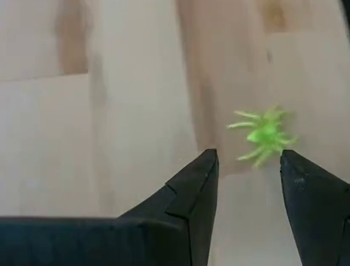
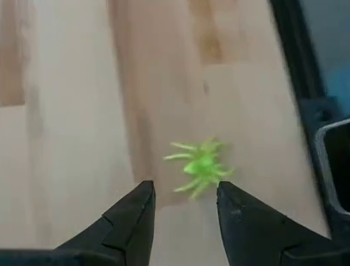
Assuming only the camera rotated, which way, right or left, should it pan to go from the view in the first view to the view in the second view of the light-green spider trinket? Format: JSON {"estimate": "right"}
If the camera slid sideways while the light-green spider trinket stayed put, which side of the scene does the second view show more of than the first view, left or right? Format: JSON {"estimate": "right"}
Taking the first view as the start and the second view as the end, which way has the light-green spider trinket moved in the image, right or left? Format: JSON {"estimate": "left"}
